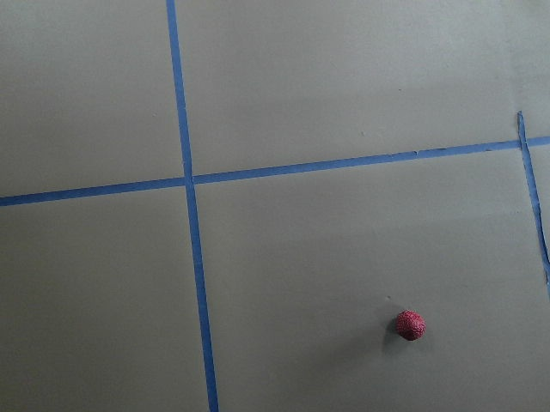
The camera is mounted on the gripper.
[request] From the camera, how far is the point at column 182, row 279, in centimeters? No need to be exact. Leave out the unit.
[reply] 44
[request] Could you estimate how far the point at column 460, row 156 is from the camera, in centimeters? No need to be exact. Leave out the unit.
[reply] 47
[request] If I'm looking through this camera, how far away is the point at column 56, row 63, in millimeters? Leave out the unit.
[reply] 452
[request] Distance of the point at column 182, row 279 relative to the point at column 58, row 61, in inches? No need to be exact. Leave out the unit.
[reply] 11
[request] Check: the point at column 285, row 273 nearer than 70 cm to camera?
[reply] yes
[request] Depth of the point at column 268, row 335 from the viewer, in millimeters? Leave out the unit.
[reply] 436
